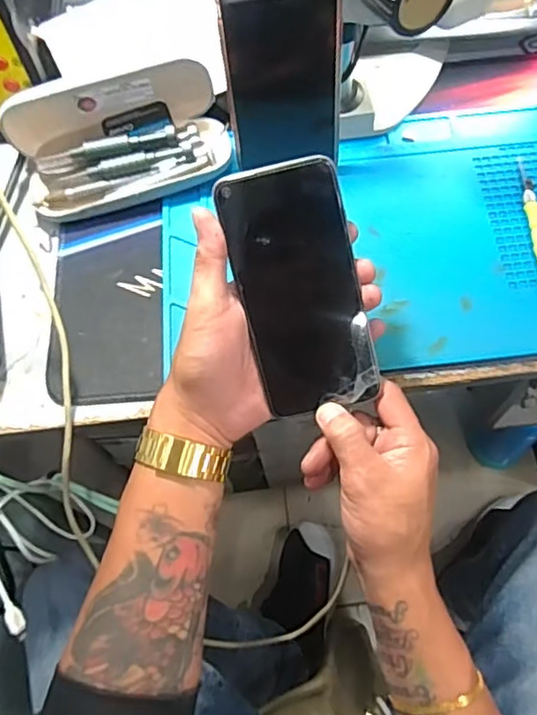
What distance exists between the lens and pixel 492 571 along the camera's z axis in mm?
577

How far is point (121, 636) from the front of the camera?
0.350 m

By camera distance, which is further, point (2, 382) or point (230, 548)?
point (230, 548)

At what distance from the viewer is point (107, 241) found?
1.598 feet

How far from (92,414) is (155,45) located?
276mm

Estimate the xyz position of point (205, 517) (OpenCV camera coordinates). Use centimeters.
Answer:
(-3.9, 9.9, 38.4)

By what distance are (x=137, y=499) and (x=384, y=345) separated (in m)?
0.193

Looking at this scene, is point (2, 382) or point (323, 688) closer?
point (2, 382)

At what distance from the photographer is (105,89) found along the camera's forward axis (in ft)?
1.551

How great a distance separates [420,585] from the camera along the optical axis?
0.360 meters

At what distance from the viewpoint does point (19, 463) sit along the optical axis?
0.565 m

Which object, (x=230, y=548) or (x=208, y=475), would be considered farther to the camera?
(x=230, y=548)

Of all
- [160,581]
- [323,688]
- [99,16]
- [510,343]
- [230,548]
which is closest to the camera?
[160,581]

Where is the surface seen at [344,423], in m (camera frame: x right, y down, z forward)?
(0.048, 0.041, 0.377)

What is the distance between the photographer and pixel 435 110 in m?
0.516

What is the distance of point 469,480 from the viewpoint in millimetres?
1108

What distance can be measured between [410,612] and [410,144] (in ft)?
1.187

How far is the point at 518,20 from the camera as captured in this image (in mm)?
497

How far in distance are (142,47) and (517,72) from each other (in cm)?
32.7

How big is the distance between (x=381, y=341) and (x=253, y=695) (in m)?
0.573

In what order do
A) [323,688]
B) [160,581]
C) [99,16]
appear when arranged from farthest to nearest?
[323,688] > [99,16] > [160,581]

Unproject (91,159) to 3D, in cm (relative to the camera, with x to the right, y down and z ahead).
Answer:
(-13.8, -15.5, 48.1)

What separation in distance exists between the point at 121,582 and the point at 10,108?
13.55 inches
